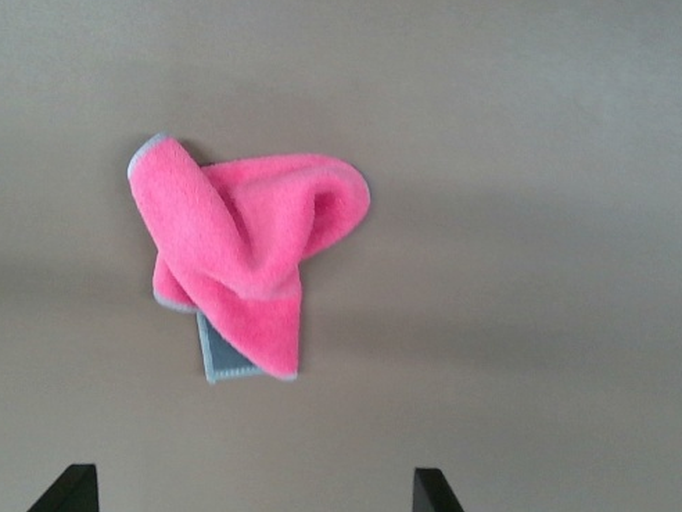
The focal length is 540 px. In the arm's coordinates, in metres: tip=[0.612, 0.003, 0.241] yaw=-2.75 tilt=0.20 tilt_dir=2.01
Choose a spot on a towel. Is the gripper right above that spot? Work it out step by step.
Towel: pixel (244, 254)
Where the gripper would land: (272, 292)
Offset right in the picture ≈ -0.016 m
Offset up in the picture ≈ 0.023 m
Picture right, in the arm's axes = (cos(yaw), sin(yaw)) = (cos(-2.75), sin(-2.75)) = (-0.924, -0.382)
Picture up, in the arm's axes = (-sin(yaw), cos(yaw)) = (0.382, -0.924)
Move = offset right × picture right + offset up × picture up = -0.016 × (-0.924, -0.382) + 0.023 × (0.382, -0.924) = (0.024, -0.015) m
Target = tip + move = (0.612, 0.003) + (0.024, -0.015) = (0.636, -0.012) m
Length of the move = √(0.024² + (-0.015)²) = 0.028 m
Lined up (within 0.02 m)? 0.028 ≥ 0.02, so no
